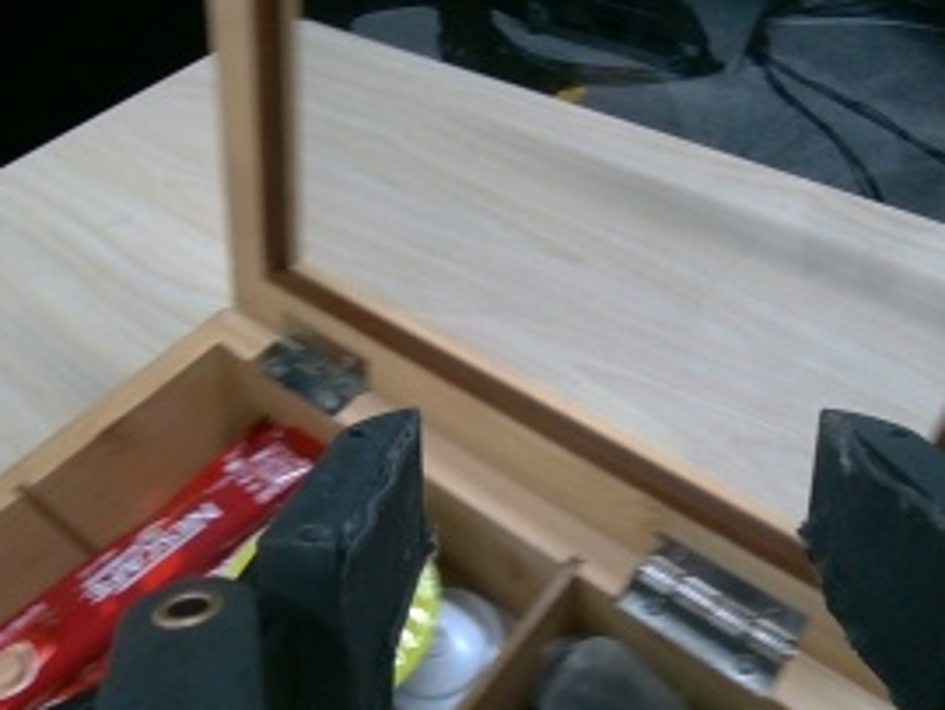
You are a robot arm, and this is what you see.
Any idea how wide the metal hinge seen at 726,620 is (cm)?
1.9 centimeters

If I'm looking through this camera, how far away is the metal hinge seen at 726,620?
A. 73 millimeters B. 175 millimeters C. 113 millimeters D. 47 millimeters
B

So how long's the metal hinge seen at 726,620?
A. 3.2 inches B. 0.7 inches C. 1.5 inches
C

